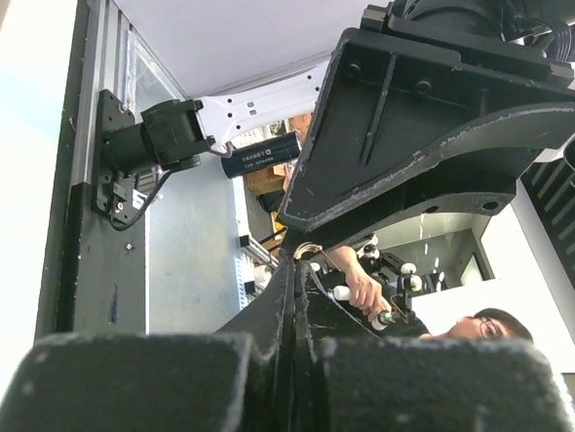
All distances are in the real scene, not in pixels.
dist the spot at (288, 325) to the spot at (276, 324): 0.3 centimetres
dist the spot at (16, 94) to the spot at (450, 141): 46.0 centimetres
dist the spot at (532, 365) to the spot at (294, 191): 11.2 centimetres
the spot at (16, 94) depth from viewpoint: 41.7 centimetres
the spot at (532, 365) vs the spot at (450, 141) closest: the spot at (532, 365)
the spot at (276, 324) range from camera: 8.2 centimetres
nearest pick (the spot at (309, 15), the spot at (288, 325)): the spot at (288, 325)
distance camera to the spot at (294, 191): 14.1 centimetres
